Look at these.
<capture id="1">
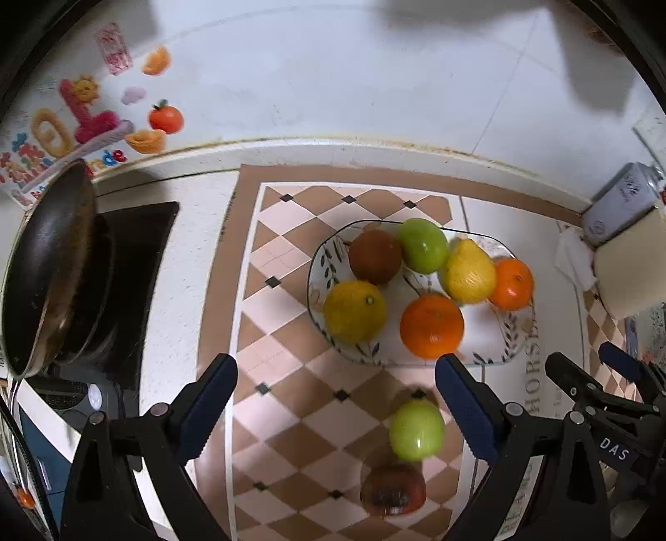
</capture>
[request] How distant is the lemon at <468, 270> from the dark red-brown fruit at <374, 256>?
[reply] 96 mm
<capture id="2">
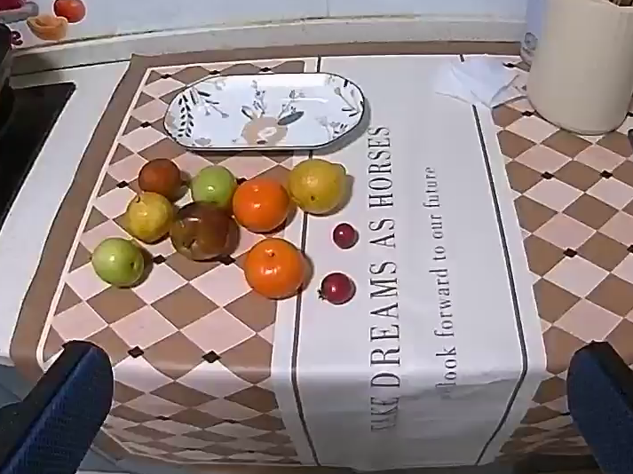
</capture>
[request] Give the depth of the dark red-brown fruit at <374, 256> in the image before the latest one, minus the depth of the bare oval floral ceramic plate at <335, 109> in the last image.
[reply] -527 mm
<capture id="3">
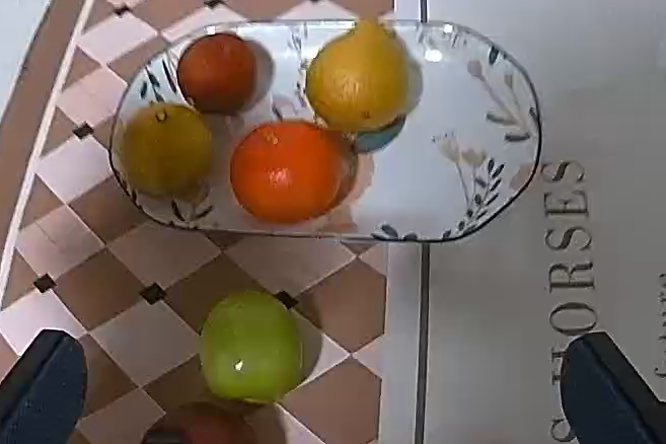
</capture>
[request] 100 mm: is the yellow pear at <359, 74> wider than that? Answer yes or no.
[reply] no
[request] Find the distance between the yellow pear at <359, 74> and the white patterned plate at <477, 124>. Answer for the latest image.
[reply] 92 mm
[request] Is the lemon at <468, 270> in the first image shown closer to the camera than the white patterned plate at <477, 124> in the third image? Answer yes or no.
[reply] yes
